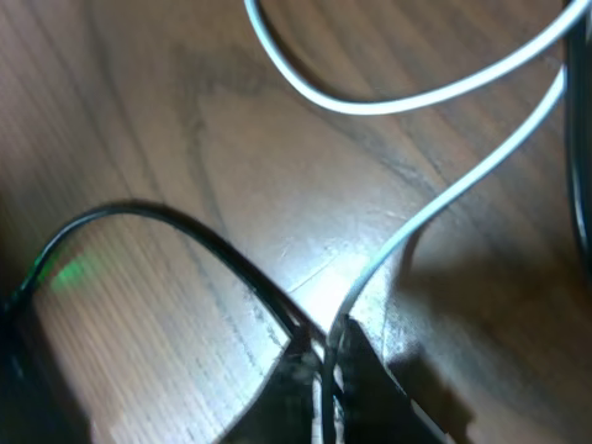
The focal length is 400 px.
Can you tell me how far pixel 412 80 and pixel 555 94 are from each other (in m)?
0.035

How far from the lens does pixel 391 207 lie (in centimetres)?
11.4

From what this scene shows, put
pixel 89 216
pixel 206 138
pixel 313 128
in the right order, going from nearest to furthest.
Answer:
pixel 313 128 < pixel 206 138 < pixel 89 216

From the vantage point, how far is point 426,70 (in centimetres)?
10.5

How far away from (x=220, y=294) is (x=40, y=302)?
116 mm

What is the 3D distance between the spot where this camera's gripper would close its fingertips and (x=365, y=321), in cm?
3.1

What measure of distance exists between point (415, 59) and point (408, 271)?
0.059 m

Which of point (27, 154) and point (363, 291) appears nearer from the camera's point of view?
point (363, 291)

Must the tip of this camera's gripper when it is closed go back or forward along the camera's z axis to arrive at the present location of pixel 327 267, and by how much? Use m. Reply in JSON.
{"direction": "forward", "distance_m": 0.031}

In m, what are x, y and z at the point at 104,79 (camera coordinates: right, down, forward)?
(-0.078, -0.059, 0.167)

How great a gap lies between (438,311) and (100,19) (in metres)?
0.169

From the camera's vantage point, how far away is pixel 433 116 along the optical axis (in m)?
0.105

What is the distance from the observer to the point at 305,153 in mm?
125

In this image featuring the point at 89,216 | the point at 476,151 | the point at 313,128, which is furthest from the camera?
the point at 89,216

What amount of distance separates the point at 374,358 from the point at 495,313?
4.5 cm

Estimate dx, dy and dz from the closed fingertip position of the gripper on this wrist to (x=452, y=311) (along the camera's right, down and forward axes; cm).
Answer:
(3.8, -1.0, 1.3)

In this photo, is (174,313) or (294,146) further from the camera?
(174,313)

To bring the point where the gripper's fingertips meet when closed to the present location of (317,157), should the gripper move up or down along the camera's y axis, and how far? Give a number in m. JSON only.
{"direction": "up", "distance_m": 0.054}

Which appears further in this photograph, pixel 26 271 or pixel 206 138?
pixel 26 271

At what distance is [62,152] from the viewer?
18.6 centimetres

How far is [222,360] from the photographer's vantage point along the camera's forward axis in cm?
15.0

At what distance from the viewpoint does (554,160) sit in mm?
93

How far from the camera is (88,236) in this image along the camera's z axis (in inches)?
7.16

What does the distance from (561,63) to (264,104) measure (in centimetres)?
8.3

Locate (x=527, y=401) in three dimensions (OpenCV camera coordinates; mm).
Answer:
(60, 47, 100)

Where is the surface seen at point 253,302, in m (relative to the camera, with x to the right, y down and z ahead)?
(-0.015, 0.028, 0.141)

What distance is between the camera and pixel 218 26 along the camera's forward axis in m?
0.137
